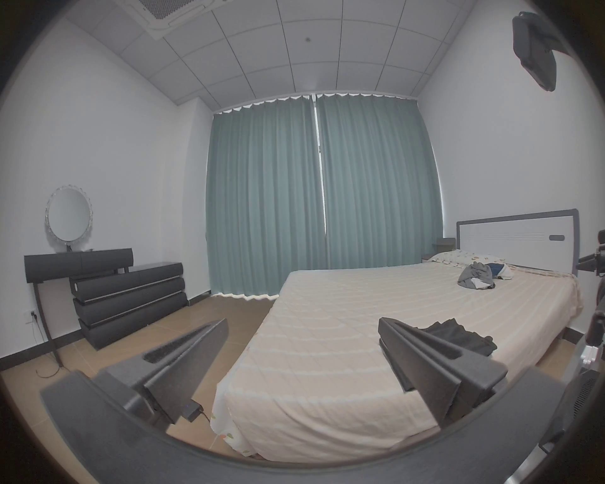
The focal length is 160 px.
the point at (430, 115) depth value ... 157 cm
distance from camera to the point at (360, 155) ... 190 cm
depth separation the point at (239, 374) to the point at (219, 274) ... 180 cm
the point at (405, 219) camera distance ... 187 cm
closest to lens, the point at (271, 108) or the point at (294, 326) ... The point at (294, 326)
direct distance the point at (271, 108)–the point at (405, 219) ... 247 cm
